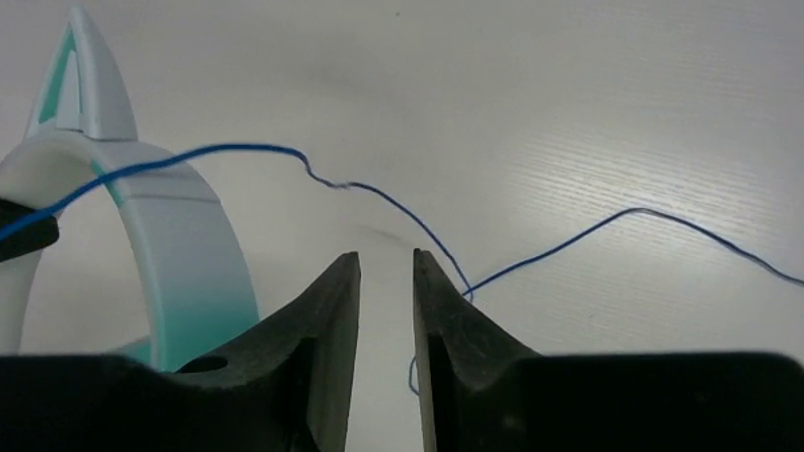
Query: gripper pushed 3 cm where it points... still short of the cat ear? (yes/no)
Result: yes
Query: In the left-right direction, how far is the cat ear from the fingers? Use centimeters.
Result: left by 8.9 cm
